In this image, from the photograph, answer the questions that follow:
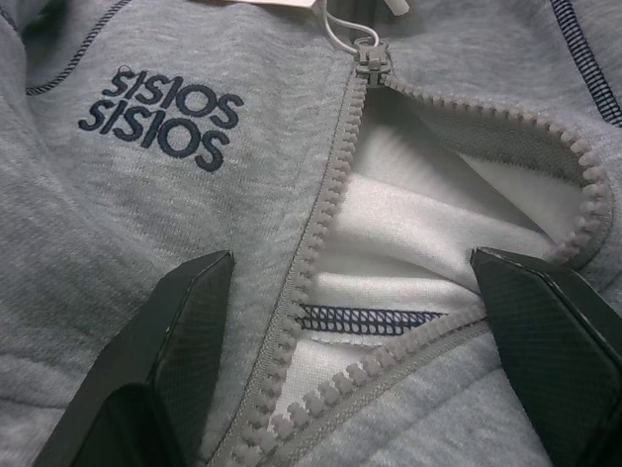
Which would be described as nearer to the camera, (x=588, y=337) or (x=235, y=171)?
(x=588, y=337)

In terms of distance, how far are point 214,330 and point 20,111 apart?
6.9 cm

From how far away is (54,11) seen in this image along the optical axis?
0.129 m

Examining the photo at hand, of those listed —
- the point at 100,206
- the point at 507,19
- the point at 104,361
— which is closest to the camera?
the point at 104,361

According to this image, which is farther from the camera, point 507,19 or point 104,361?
point 507,19

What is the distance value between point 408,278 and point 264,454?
0.176 feet

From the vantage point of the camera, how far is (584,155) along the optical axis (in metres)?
0.086

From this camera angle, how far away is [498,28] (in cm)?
13.5

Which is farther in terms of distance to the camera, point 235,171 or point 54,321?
point 235,171

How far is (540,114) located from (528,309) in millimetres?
47

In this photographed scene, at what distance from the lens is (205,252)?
98mm

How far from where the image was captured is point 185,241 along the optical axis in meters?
0.097

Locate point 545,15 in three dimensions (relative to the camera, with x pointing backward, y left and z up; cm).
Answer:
(-12.8, -7.7, 7.2)

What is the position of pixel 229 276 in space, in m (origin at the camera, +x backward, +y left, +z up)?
(-0.095, 0.020, -0.010)

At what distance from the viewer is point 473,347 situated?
8.8 centimetres

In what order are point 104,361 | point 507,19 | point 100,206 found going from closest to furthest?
1. point 104,361
2. point 100,206
3. point 507,19

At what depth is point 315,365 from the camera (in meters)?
0.088

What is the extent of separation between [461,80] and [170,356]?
11.1 centimetres

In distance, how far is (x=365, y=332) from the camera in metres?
0.093

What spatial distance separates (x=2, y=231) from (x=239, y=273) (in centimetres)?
4.9

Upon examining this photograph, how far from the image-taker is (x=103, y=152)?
103 mm

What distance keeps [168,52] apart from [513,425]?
0.135 m

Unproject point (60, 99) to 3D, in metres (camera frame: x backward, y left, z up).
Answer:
(-0.115, 0.075, 0.040)
